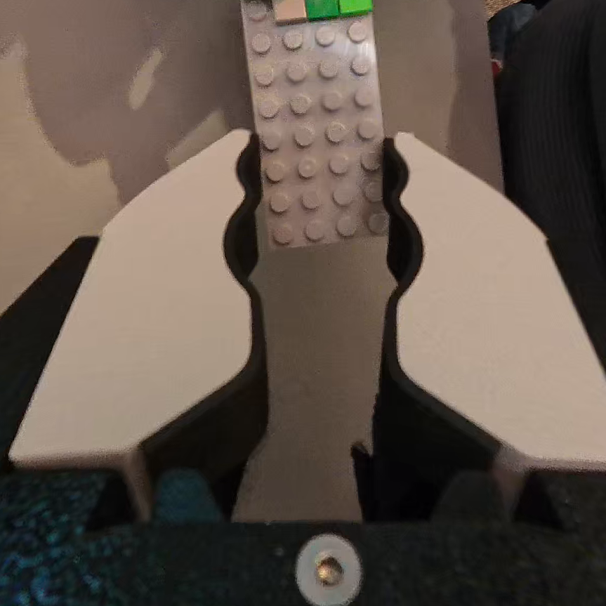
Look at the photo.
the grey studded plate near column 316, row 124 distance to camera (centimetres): 13.7
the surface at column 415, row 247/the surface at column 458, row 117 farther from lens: surface at column 458, row 117
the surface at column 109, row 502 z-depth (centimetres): 6.8
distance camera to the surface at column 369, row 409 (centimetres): 21.9
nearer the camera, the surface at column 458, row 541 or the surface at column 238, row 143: surface at column 458, row 541
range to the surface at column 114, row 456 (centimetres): 6.8
